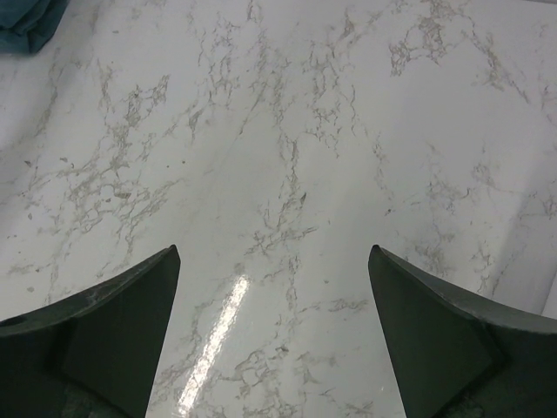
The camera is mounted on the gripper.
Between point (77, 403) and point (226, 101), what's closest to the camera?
point (77, 403)
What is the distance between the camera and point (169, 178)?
~0.435 m
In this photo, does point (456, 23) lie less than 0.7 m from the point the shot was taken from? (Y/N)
Y
